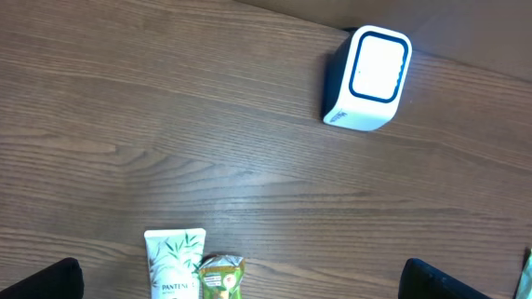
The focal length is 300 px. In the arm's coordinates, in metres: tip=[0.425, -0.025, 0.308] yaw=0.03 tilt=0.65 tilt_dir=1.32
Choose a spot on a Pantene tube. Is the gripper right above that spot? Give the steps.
Pantene tube: pixel (175, 245)
Where the gripper would land: (185, 231)
Error right in the picture ≈ -0.012 m
Error up in the picture ≈ -0.018 m
Picture right, in the arm's axes = (cos(yaw), sin(yaw)) = (cos(0.03), sin(0.03)) = (1.000, 0.030)
Picture up, in the arm's axes = (-sin(yaw), cos(yaw)) = (-0.030, 1.000)
Move = error right · picture right + error up · picture up = -0.012 · (1.000, 0.030) + (-0.018) · (-0.030, 1.000) = (-0.011, -0.018) m
Target = tip + move = (0.425, -0.025) + (-0.011, -0.018) = (0.414, -0.043) m
Length of the move = √((-0.011)² + (-0.018)²) = 0.021 m
Lined up (within 0.02 m)? 0.021 ≥ 0.02, so no
